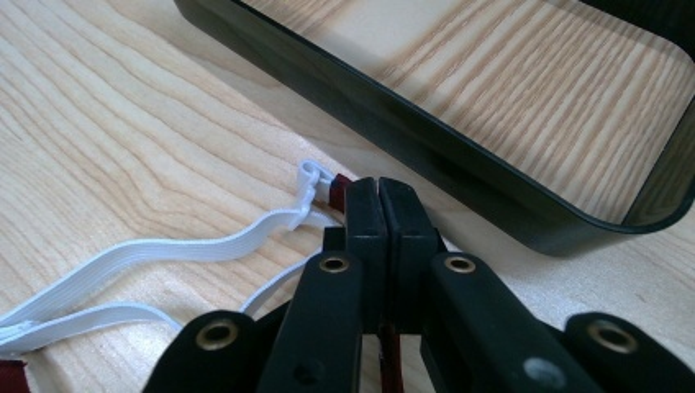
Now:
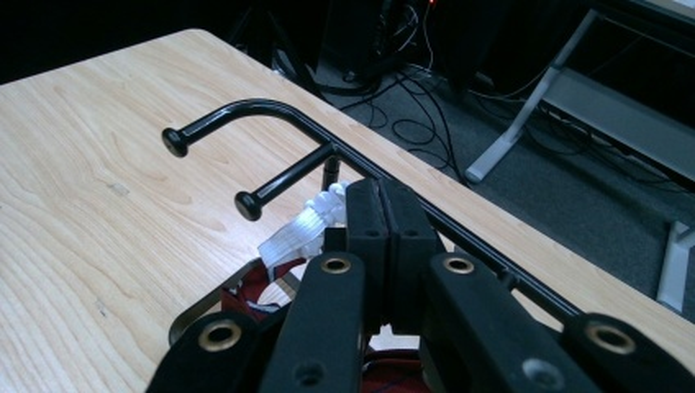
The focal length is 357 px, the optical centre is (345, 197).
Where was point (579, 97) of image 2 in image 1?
out of view
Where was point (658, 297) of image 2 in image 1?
out of view
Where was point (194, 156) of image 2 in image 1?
out of view
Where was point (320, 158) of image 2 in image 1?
moved
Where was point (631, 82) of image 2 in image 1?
out of view
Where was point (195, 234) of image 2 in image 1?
out of view
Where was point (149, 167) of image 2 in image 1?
out of view
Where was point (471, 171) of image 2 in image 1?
out of view
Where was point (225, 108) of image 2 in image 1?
out of view
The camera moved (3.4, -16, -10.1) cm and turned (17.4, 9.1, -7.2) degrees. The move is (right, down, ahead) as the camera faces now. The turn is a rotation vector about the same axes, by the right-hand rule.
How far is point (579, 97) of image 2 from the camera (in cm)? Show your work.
Same point in image 1: out of view, so can't triangulate
Depth: about 132.4 cm
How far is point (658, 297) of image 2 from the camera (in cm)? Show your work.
Same point in image 1: out of view, so can't triangulate
Depth: about 114.8 cm
